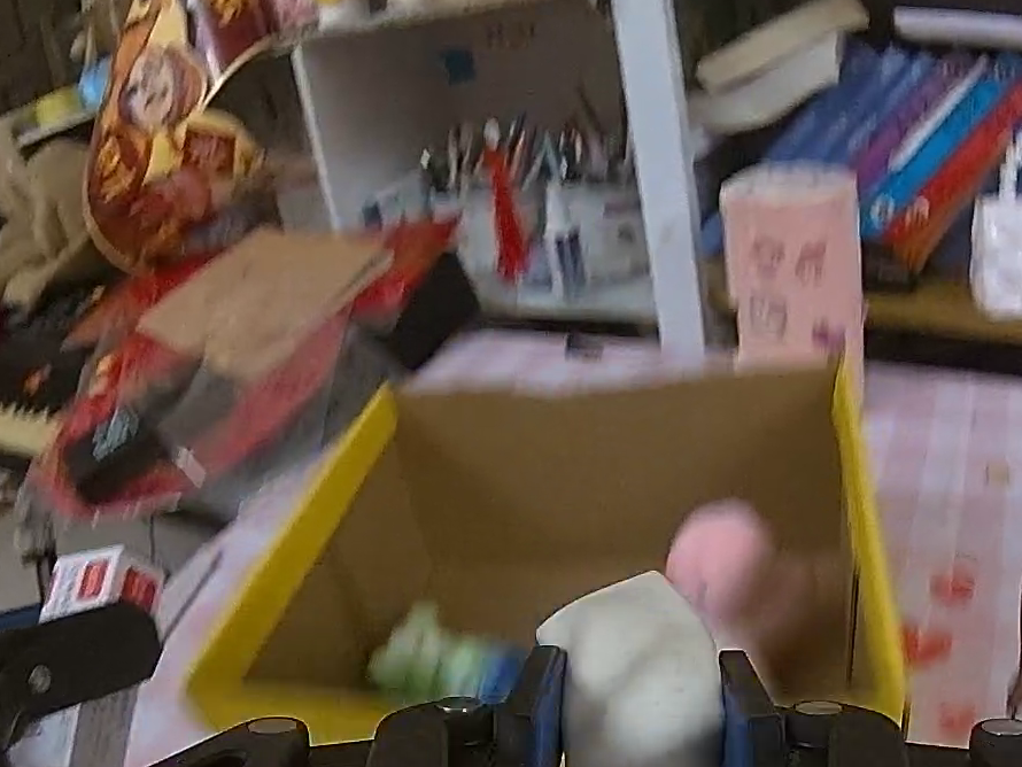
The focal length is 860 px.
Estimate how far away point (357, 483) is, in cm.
39.8
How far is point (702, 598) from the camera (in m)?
0.349
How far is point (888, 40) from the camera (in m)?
0.599
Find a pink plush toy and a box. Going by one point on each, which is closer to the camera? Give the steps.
Pink plush toy: pixel (750, 591), depth ≈ 34.8 cm
Box: pixel (501, 508), depth ≈ 46.7 cm
Comparison: 34.8 < 46.7
Answer: pink plush toy
